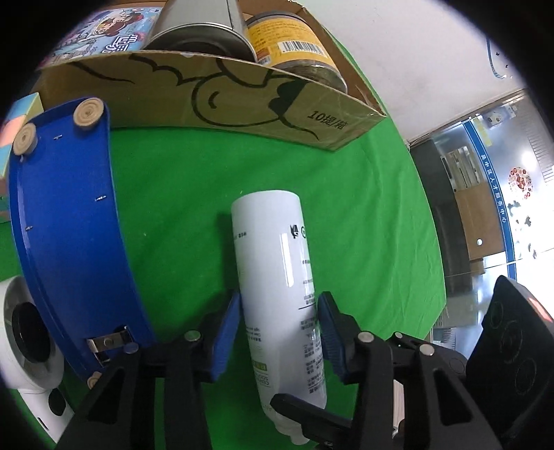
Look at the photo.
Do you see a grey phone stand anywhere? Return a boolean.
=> false
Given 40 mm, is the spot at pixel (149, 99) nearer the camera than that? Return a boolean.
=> false
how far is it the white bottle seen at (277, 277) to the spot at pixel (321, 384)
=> 75 mm
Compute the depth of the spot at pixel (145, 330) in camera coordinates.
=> 96 mm
